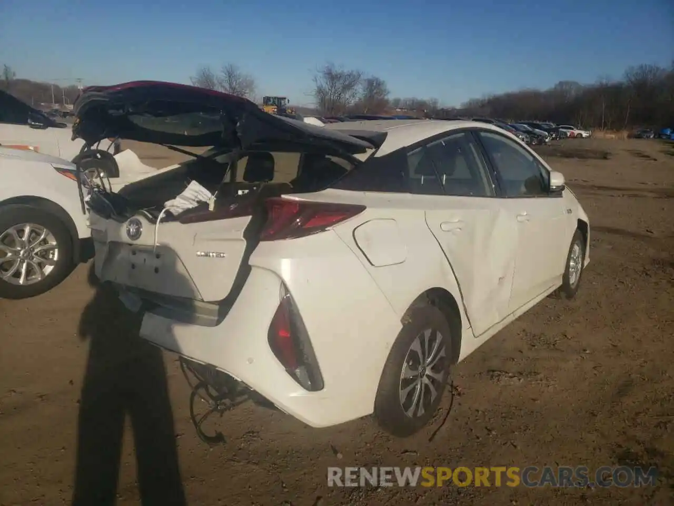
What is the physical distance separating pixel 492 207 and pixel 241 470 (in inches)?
85.6

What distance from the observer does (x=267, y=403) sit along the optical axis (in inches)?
90.8

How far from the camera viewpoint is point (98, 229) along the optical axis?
308 centimetres

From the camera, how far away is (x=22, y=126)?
6457 millimetres

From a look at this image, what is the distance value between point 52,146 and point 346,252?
5781 mm

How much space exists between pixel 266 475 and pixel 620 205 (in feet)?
36.2

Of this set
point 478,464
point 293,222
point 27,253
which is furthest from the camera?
point 27,253

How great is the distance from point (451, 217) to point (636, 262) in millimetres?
4750

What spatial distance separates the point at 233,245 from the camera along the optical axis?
92.2 inches

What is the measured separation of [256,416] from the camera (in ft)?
9.98

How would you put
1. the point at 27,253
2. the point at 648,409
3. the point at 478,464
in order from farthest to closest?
the point at 27,253 → the point at 648,409 → the point at 478,464

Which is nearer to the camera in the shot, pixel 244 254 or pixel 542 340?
pixel 244 254

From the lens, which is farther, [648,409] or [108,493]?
[648,409]

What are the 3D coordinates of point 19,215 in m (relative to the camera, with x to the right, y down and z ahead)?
(-2.86, -0.33, 4.59)

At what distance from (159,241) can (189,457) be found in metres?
1.13

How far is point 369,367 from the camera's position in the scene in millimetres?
2406

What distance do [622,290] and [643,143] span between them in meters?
45.1

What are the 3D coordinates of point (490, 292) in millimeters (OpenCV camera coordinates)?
(990, 256, 3289)

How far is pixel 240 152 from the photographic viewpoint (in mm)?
3328

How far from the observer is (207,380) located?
2.56 m

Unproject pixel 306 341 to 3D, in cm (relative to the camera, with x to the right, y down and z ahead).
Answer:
(-13, 38, 218)

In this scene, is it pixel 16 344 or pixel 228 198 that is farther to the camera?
pixel 16 344

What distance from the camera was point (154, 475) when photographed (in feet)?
8.23
